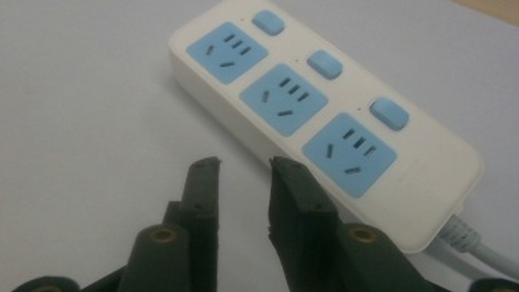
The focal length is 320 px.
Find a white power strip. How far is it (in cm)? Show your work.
Pixel: (310, 110)
Endpoints: (189, 23), (451, 215)
Span in the image = √((451 − 189)² + (215 − 23)²) = 325 px
Physical span ≈ 16.4 cm
Distance = focal length × physical span ÷ span in the image = 320 × 16.4 ÷ 325 = 16.1 cm
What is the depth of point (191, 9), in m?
0.232
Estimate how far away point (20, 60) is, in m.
0.210
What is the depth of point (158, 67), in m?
0.209
